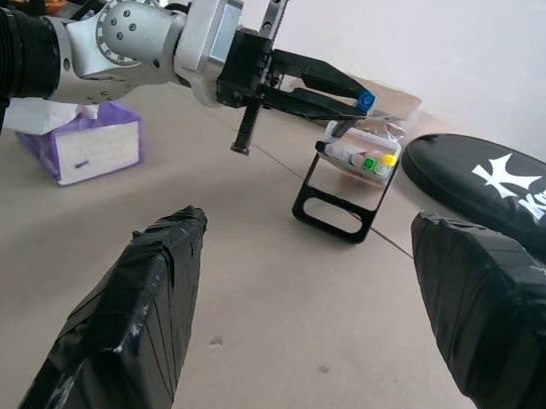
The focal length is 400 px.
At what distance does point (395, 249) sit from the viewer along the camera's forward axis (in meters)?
0.37

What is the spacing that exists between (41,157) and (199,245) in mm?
335

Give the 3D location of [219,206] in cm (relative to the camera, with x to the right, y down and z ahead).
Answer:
(-5.1, 0.2, 37.8)

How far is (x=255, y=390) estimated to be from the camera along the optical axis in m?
0.23

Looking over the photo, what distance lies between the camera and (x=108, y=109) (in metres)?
0.37

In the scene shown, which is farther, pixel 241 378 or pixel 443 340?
pixel 241 378

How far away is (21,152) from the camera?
394 mm

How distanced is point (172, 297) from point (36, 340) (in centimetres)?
21.6

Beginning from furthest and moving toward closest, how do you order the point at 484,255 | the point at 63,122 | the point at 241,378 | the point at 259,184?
1. the point at 259,184
2. the point at 63,122
3. the point at 241,378
4. the point at 484,255

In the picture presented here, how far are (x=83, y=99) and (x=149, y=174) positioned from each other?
12.1 centimetres

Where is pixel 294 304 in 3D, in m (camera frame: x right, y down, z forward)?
(0.015, 0.074, 0.294)

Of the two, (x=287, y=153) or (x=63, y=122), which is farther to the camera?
(x=287, y=153)

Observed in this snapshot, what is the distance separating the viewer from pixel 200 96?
11.20 inches

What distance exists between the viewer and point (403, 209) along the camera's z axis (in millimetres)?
437

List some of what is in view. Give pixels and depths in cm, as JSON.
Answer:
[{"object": "dark pen", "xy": [368, 99], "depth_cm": 26.7}, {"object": "open-frame black pen holder", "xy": [349, 184], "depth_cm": 35.4}]

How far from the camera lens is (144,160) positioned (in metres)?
0.42

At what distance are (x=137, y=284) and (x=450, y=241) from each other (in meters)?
0.06

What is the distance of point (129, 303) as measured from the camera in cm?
6.2
